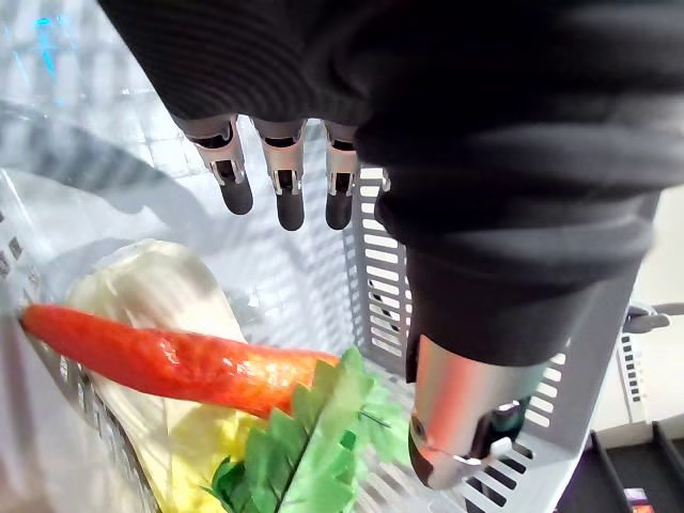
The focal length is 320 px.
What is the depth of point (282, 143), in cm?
13.7
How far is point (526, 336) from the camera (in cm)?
7.1
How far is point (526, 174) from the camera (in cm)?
4.9
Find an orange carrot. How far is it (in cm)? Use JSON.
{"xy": [183, 358], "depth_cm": 14.6}
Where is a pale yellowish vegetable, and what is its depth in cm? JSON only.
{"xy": [161, 294], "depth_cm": 18.0}
